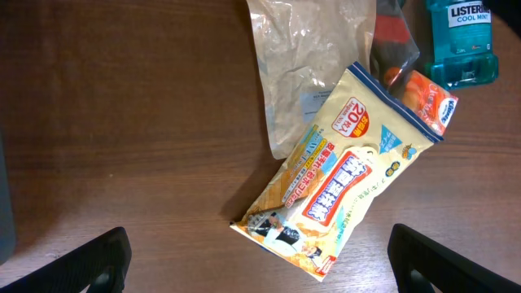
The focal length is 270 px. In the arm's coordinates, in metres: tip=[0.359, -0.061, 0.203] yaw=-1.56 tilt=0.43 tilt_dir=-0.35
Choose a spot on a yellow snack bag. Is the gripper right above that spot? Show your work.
Yellow snack bag: pixel (366, 137)
Spot straight below the gripper: (229, 166)
Offset right in the picture ≈ 0.138 m
Offset up in the picture ≈ 0.035 m
Picture right, in the arm's axes = (cos(yaw), sin(yaw)) = (cos(-1.56), sin(-1.56)) = (0.011, -1.000)
Picture up, in the arm's axes = (-sin(yaw), cos(yaw)) = (1.000, 0.011)
Move = offset right × picture right + offset up × picture up = 0.138 × (0.011, -1.000) + 0.035 × (1.000, 0.011) = (0.037, -0.138) m
Target = tip + move = (0.359, -0.061) + (0.037, -0.138) = (0.396, -0.199) m
Distance to move = √(0.037² + (-0.138)²) = 0.143 m
Lined up (within 0.02 m)? 0.143 ≥ 0.02, so no
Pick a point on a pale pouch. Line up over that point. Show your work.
Pale pouch: pixel (312, 32)
Spot straight below the gripper: (229, 166)
Offset right in the picture ≈ 0.087 m
Offset up in the picture ≈ 0.148 m
Picture right, in the arm's axes = (cos(yaw), sin(yaw)) = (cos(-1.56), sin(-1.56)) = (0.011, -1.000)
Picture up, in the arm's axes = (-sin(yaw), cos(yaw)) = (1.000, 0.011)
Move = offset right × picture right + offset up × picture up = 0.087 × (0.011, -1.000) + 0.148 × (1.000, 0.011) = (0.149, -0.085) m
Target = tip + move = (0.359, -0.061) + (0.149, -0.085) = (0.508, -0.146) m
Distance to move = √(0.149² + (-0.085)²) = 0.172 m
Lined up before the move (within 0.02 m)? 0.172 ≥ 0.02, so no
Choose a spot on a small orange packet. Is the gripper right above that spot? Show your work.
Small orange packet: pixel (431, 102)
Spot straight below the gripper: (229, 166)
Offset right in the picture ≈ 0.237 m
Offset up in the picture ≈ 0.077 m
Picture right, in the arm's axes = (cos(yaw), sin(yaw)) = (cos(-1.56), sin(-1.56)) = (0.011, -1.000)
Picture up, in the arm's axes = (-sin(yaw), cos(yaw)) = (1.000, 0.011)
Move = offset right × picture right + offset up × picture up = 0.237 × (0.011, -1.000) + 0.077 × (1.000, 0.011) = (0.080, -0.236) m
Target = tip + move = (0.359, -0.061) + (0.080, -0.236) = (0.439, -0.297) m
Distance to move = √(0.080² + (-0.236)²) = 0.249 m
Lined up (within 0.02 m)? 0.249 ≥ 0.02, so no
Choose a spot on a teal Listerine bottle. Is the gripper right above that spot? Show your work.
Teal Listerine bottle: pixel (466, 66)
Spot straight below the gripper: (229, 166)
Offset right in the picture ≈ 0.277 m
Offset up in the picture ≈ 0.121 m
Picture right, in the arm's axes = (cos(yaw), sin(yaw)) = (cos(-1.56), sin(-1.56)) = (0.011, -1.000)
Picture up, in the arm's axes = (-sin(yaw), cos(yaw)) = (1.000, 0.011)
Move = offset right × picture right + offset up × picture up = 0.277 × (0.011, -1.000) + 0.121 × (1.000, 0.011) = (0.124, -0.276) m
Target = tip + move = (0.359, -0.061) + (0.124, -0.276) = (0.483, -0.337) m
Distance to move = √(0.124² + (-0.276)²) = 0.303 m
Lined up (within 0.02 m)? 0.303 ≥ 0.02, so no
